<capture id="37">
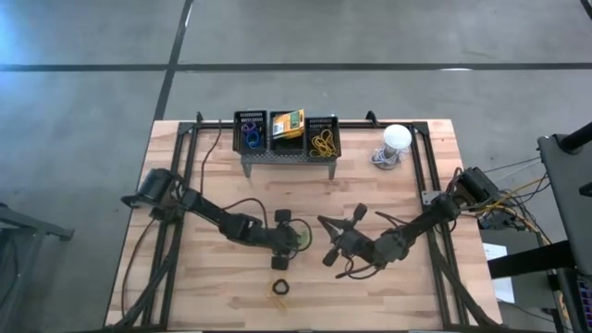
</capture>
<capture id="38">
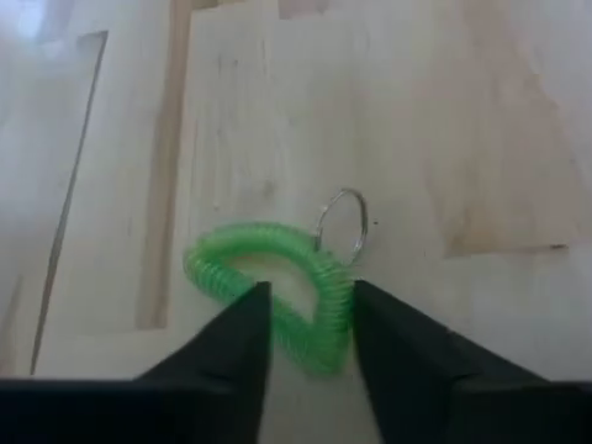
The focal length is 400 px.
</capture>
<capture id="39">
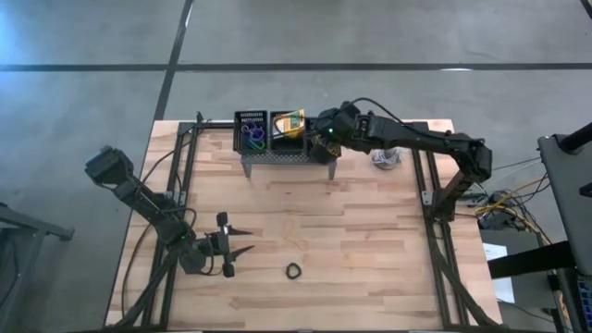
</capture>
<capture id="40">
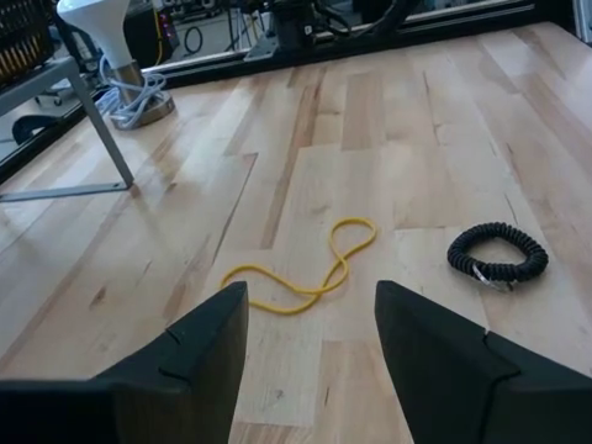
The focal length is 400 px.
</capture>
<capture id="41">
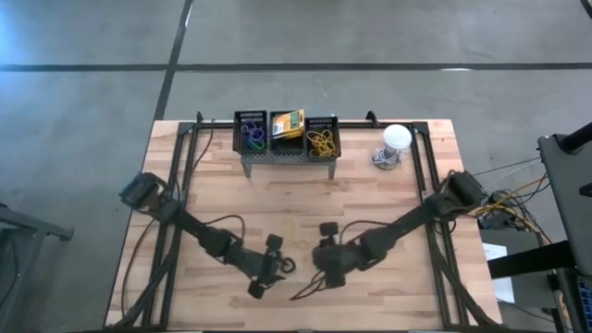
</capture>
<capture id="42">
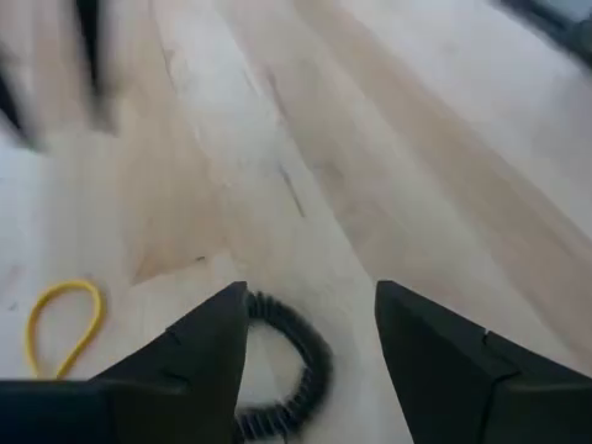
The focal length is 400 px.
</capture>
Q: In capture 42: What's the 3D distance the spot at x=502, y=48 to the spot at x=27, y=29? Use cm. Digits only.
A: 35
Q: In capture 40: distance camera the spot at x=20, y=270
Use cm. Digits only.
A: 34
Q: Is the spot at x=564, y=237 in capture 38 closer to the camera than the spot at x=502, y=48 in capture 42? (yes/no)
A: yes
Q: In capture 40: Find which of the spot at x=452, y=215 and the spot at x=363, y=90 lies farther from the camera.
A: spot at x=363, y=90
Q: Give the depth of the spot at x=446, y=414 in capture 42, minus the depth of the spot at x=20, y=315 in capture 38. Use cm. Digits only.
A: -6
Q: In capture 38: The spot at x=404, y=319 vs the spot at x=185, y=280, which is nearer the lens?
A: spot at x=404, y=319
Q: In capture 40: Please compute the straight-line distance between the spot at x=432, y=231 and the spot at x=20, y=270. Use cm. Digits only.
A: 35
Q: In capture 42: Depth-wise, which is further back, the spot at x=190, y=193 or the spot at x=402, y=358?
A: spot at x=190, y=193
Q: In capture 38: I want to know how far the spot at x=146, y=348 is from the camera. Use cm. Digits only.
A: 12
